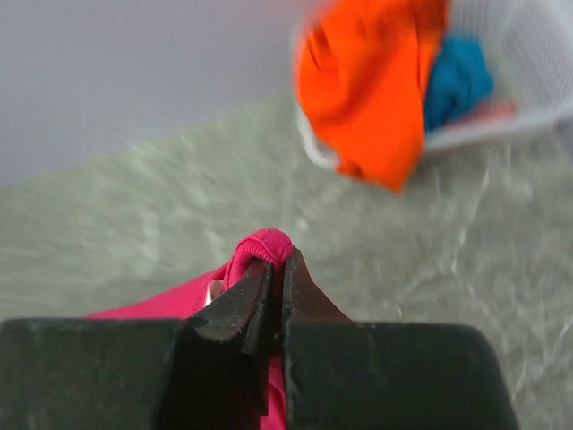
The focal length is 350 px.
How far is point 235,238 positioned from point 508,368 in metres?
0.395

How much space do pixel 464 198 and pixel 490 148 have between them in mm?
88

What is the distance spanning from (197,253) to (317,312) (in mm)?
510

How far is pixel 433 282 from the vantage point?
44.9 centimetres

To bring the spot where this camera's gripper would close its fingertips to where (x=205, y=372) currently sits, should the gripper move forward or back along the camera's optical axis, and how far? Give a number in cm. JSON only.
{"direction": "back", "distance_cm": 10.7}

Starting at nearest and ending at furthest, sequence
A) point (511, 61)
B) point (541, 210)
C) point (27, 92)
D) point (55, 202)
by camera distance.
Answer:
point (541, 210), point (511, 61), point (27, 92), point (55, 202)

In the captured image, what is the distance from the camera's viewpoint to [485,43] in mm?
554

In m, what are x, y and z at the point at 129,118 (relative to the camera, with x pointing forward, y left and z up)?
(0.663, 0.312, 0.179)

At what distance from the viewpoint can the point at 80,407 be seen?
0.029 metres

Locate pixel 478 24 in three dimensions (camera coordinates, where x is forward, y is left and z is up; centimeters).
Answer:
(53.5, -28.4, 29.0)

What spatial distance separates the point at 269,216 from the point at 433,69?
304 mm

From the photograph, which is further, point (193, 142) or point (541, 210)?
point (193, 142)

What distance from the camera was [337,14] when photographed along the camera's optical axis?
0.475m

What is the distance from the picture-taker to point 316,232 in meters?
0.521

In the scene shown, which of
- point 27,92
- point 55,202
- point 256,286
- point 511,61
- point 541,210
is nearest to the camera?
point 256,286

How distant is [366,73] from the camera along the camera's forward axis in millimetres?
418

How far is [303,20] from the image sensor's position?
53.1 cm

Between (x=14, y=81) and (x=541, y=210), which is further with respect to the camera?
(x=14, y=81)

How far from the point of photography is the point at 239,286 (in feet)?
0.331

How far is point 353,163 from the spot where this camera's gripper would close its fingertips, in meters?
0.302

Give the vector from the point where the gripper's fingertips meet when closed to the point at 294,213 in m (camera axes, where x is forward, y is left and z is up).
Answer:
(0.395, -0.006, 0.018)

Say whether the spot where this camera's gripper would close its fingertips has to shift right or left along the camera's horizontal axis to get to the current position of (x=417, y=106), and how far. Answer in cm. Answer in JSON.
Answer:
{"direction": "right", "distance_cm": 14.5}

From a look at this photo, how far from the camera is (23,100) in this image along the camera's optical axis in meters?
0.595

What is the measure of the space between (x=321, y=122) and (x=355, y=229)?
0.521 feet

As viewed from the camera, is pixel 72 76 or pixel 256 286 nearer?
pixel 256 286

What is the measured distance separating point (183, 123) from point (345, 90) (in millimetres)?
387

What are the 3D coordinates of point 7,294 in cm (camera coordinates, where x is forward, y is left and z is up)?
(64.1, 52.7, -14.9)
